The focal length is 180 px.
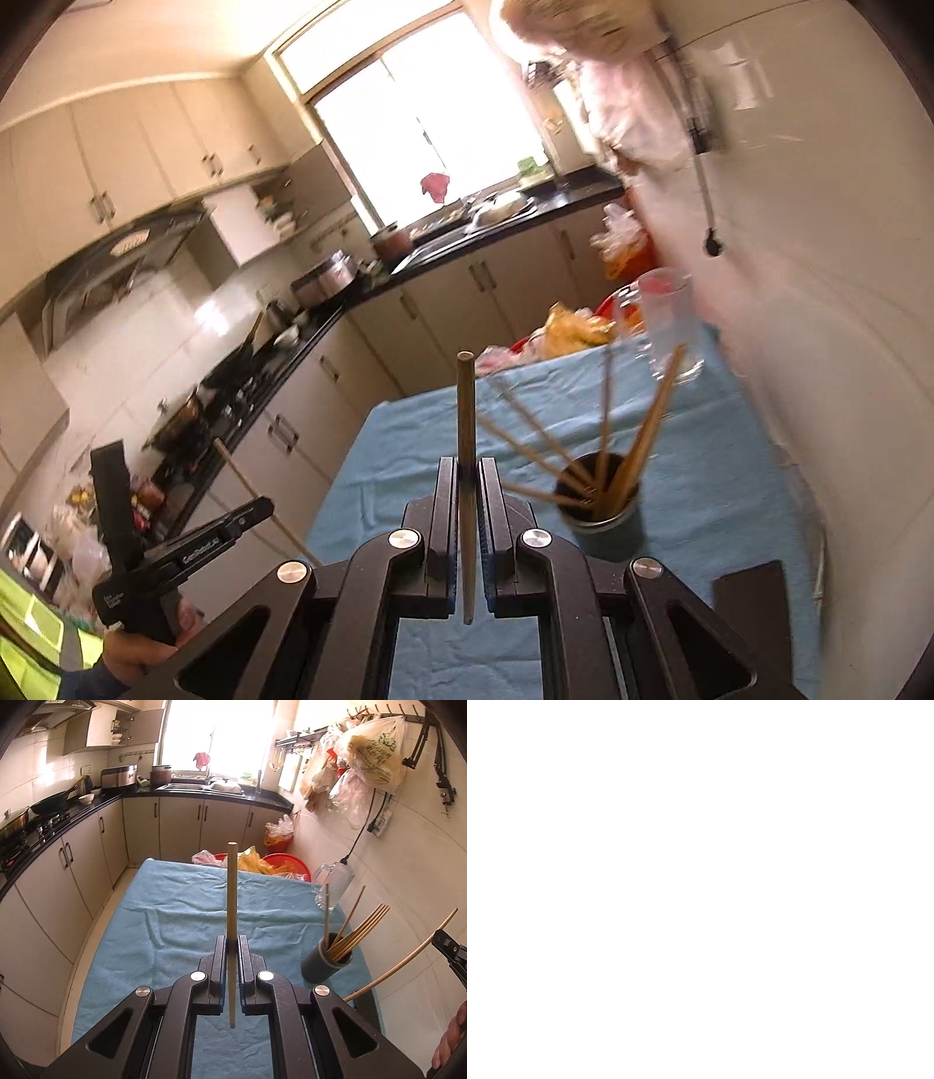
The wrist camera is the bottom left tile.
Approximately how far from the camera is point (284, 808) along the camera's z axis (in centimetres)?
128.4

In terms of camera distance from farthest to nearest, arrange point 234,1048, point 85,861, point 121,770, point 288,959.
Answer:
point 121,770
point 85,861
point 288,959
point 234,1048

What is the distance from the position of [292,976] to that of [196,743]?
6.743ft

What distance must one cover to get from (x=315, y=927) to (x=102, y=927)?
4.401 ft

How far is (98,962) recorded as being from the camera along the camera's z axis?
0.28 meters

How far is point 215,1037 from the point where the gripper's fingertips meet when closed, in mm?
235

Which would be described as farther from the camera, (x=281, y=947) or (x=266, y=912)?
(x=266, y=912)

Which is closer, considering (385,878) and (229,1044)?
(229,1044)

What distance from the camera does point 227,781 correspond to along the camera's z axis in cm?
135.1

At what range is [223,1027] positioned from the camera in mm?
251

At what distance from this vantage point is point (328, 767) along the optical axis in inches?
25.64

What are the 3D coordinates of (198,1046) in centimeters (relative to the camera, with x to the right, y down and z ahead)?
(-5.6, 25.3, 21.5)

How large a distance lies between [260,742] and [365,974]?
2.02 meters

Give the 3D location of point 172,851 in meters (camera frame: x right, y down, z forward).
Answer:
(-0.537, -0.387, 1.527)

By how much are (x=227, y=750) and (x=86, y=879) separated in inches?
67.54

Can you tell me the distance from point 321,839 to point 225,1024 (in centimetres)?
97.2

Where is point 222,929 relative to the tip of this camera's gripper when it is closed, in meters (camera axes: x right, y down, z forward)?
(-0.022, 0.048, 0.285)

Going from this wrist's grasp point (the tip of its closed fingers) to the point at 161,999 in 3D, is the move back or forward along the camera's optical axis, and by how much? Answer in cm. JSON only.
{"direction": "back", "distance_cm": 6.4}

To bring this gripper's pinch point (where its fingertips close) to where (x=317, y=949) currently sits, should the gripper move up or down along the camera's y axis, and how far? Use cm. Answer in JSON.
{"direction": "down", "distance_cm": 7.5}

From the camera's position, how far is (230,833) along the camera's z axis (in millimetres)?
1439

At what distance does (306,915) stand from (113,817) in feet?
4.80

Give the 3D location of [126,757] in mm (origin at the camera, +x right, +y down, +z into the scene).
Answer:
(-1121, -1459, 1227)

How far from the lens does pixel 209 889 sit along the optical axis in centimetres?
51.1

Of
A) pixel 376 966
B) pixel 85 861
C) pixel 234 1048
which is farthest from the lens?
pixel 85 861

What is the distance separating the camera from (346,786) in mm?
497

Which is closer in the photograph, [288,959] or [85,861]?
[288,959]

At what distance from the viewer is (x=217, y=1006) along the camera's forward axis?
6.5cm
